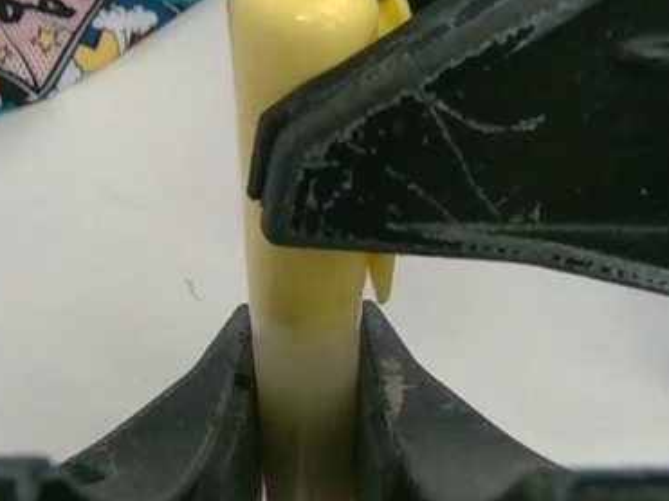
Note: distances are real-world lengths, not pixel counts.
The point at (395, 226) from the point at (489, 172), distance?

11 millimeters

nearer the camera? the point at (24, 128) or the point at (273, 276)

the point at (273, 276)

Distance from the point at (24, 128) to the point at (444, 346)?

320 millimeters

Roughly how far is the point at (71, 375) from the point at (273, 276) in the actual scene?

396 millimeters

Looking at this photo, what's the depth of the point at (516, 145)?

76 millimeters

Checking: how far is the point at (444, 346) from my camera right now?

484 millimeters

